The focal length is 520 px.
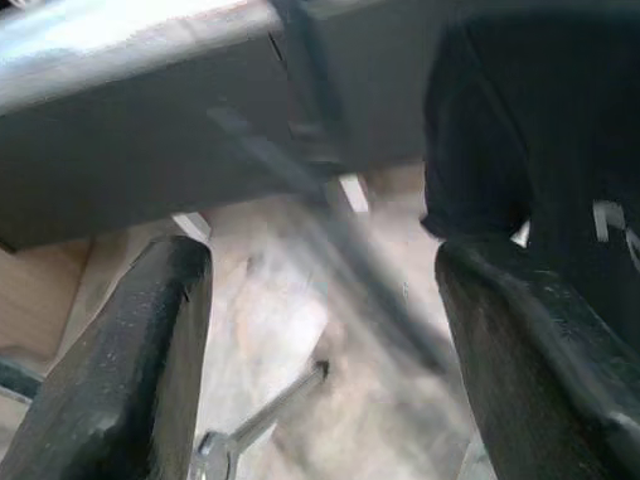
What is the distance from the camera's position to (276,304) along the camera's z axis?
1023 mm

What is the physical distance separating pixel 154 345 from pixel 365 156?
746 mm

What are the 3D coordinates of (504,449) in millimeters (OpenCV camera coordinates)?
(27, 30, 77)

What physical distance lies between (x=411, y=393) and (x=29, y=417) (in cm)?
85.2

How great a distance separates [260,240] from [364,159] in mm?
410

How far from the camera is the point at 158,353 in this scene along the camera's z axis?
0.198ft

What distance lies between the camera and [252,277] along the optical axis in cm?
107.7

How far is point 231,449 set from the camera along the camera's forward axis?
0.699m

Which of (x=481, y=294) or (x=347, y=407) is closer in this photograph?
(x=481, y=294)

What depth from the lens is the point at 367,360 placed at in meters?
0.907

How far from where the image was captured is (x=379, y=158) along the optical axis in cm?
78.9

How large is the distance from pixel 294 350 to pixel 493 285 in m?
0.905

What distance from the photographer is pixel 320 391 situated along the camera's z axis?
0.902 m

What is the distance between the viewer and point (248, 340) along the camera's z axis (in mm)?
994

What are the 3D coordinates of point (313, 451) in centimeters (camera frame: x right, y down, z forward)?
(-1.2, 34.8, 85.2)

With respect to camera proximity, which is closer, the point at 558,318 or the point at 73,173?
the point at 558,318

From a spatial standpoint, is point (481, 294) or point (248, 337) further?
point (248, 337)

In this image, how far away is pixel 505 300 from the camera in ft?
0.240

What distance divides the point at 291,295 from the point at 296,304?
2.4 centimetres

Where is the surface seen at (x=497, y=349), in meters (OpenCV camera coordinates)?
(0.026, 0.016, 0.076)
